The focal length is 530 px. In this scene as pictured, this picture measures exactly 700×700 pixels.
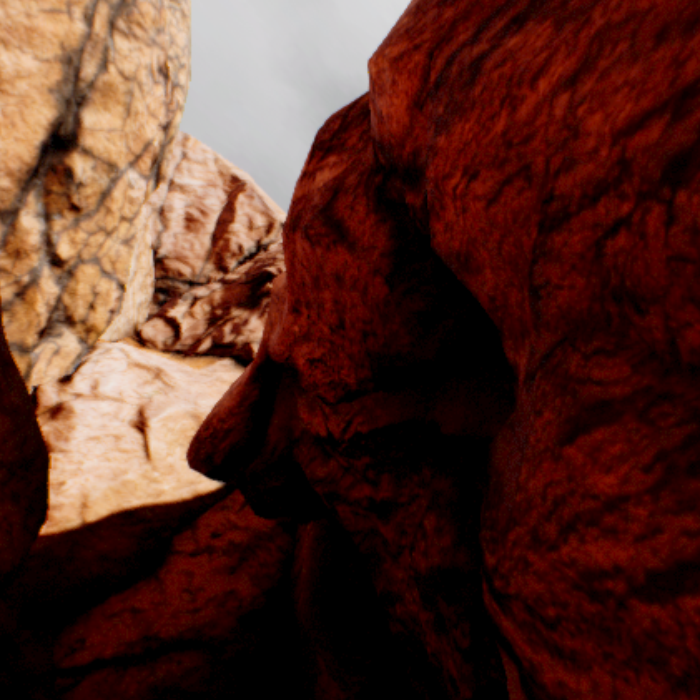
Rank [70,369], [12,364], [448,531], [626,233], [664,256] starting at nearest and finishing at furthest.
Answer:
[664,256]
[626,233]
[12,364]
[448,531]
[70,369]

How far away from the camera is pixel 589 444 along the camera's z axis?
2.27 metres

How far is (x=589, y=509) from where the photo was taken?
2.24m

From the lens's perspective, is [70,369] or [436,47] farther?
[70,369]

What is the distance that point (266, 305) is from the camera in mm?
25550

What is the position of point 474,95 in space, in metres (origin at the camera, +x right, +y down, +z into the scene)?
(0.73, -1.47, 2.98)

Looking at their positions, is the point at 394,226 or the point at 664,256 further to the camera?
the point at 394,226

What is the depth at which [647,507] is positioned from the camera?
6.35ft

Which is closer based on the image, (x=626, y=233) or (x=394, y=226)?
(x=626, y=233)

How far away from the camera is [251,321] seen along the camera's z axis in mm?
25141

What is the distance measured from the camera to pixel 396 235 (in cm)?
468

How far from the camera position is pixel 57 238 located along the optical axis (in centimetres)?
1872

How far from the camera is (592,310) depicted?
2.40 meters

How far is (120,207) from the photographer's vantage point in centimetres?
2090

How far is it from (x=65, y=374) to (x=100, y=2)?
1231 centimetres

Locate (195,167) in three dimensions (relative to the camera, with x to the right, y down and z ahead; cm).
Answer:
(-1130, -1383, 4163)

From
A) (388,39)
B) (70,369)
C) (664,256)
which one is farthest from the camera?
(70,369)

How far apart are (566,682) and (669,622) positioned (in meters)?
0.89

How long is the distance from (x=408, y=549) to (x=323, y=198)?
4.21 metres

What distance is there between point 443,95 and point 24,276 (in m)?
18.3

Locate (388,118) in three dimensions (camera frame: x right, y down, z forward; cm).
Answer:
(31, -174, 396)

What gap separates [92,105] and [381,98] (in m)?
17.8

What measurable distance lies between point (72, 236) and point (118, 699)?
1393 cm
